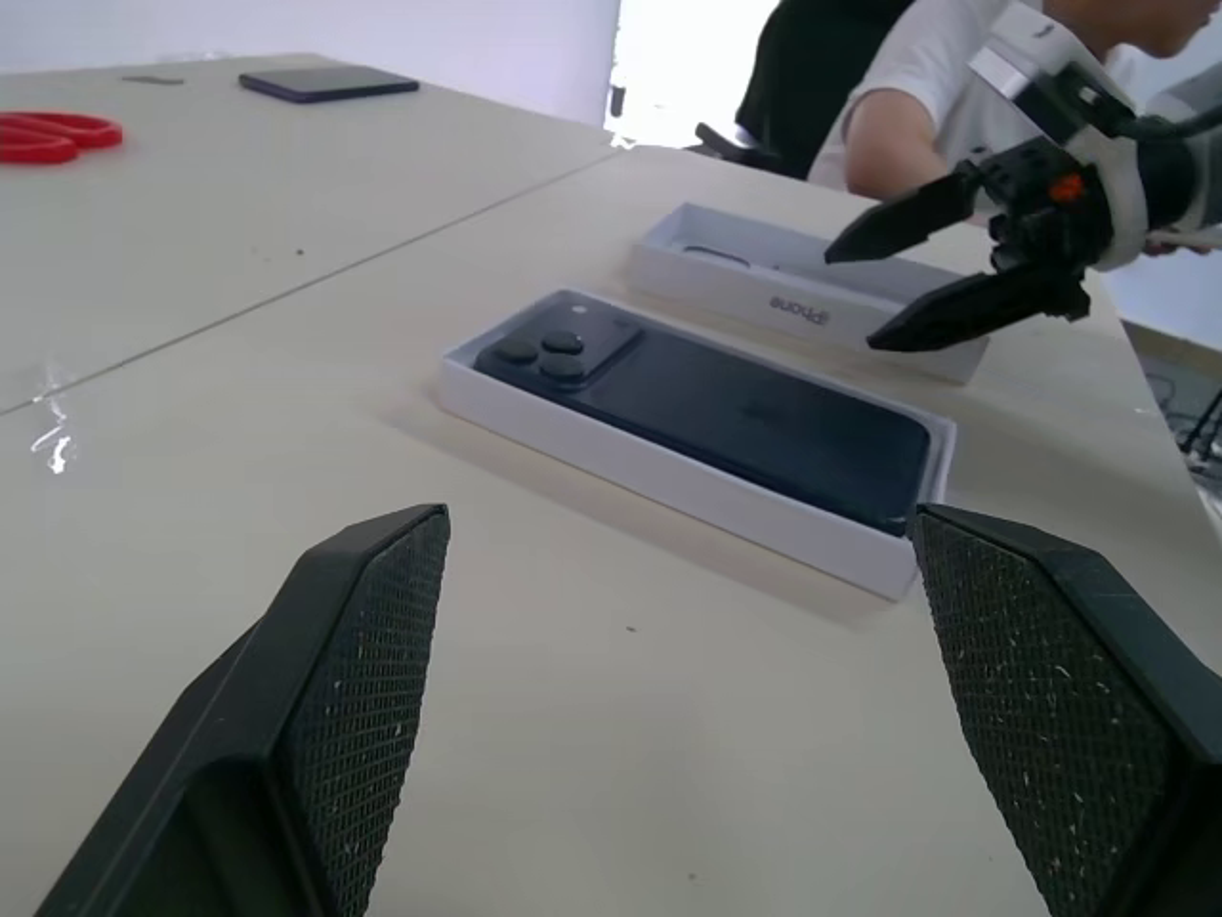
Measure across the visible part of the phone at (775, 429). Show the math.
True size ≈ 15.0 cm
Opposite edges: (511, 332), (921, 483)
Size in the image = √((921 - 511)² + (483 - 332)²) = 437 px
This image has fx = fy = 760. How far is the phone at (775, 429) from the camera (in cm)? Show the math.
Depth = focal length × true size / size in the image = 760 × 15.0 / 437 = 26.1 cm
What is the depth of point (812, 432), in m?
0.25
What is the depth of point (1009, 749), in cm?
7.8
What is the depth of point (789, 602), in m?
0.21
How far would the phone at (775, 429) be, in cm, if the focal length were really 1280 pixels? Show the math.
Depth = focal length × true size / size in the image = 1280 × 15.0 / 437 = 43.9 cm
